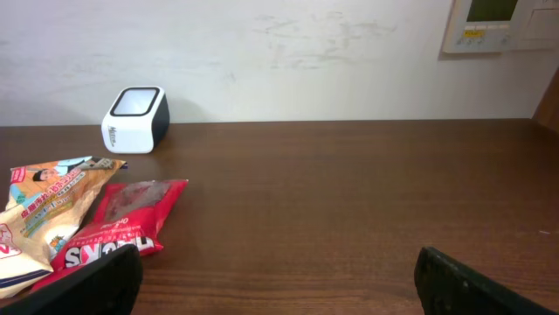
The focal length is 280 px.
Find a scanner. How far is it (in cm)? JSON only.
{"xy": [134, 118], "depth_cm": 48.9}
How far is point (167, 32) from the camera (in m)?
0.540
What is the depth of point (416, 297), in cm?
26.3
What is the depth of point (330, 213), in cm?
36.4
